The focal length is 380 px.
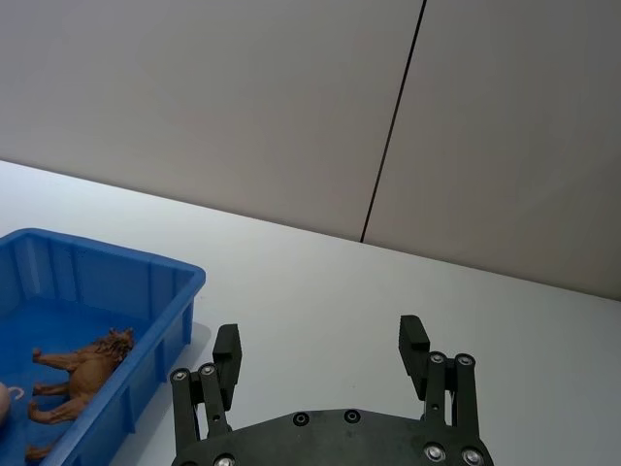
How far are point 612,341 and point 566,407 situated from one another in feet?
0.566

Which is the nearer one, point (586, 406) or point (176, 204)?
point (586, 406)

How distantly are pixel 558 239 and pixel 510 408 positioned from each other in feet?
0.990

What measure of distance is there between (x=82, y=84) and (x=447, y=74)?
51.9 centimetres

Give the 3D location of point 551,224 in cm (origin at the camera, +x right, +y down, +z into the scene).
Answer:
(34.3, -1.3, 53.5)

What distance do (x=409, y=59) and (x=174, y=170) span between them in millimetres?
380

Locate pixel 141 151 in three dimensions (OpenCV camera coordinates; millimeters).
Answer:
(-262, -128, 595)

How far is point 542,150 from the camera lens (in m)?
0.496

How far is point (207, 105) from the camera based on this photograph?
1.797ft

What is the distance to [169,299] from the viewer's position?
0.347 meters

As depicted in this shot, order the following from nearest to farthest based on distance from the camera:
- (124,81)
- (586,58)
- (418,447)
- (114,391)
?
(418,447) → (114,391) → (586,58) → (124,81)

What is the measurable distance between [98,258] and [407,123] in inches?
15.86

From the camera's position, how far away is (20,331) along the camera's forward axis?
1.068 feet

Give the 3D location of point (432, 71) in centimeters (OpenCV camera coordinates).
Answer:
(15.7, -20.6, 48.2)

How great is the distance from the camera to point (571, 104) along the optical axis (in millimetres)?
467

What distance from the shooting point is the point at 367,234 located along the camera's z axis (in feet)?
1.948

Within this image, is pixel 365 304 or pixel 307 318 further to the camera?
pixel 365 304

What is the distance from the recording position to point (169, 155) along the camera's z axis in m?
0.591

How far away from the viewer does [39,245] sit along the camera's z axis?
13.54 inches

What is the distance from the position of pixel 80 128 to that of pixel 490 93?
0.600 m

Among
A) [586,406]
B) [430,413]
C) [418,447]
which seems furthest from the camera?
[586,406]

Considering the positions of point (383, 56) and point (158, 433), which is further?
point (383, 56)

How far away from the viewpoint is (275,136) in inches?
21.70
